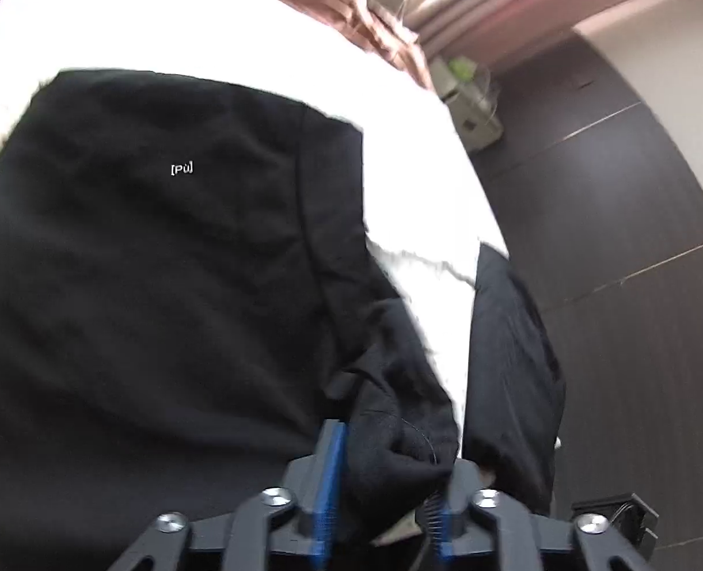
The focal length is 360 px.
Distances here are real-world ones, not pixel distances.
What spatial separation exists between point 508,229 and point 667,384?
95.1 cm

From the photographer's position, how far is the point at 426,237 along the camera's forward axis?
1.493 ft

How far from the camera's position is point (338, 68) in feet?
1.742

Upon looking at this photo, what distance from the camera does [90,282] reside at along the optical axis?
0.162m

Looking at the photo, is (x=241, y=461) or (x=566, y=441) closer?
(x=241, y=461)

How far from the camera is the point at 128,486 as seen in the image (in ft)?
0.424

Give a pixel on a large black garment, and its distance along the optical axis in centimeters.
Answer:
(148, 295), 18.3 centimeters

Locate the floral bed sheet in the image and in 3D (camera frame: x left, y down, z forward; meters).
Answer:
[424,128], at (-0.137, -0.317, 0.647)

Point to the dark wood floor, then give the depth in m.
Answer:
[637, 284], 1.018 m

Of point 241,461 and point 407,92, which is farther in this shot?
point 407,92

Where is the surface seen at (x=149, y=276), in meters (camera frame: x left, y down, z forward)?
(0.120, -0.009, 0.187)

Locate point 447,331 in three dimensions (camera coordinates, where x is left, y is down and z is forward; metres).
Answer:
(-0.110, 0.052, 0.396)

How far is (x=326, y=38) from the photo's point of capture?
55.6 cm

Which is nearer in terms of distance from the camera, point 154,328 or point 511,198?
point 154,328

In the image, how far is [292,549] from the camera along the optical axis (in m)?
0.056

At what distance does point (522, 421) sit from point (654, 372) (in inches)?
42.68

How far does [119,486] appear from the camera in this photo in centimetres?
12.6

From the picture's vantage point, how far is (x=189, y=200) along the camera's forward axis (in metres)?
0.211

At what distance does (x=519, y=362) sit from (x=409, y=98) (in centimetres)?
57.4

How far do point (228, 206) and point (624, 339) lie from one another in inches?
54.85
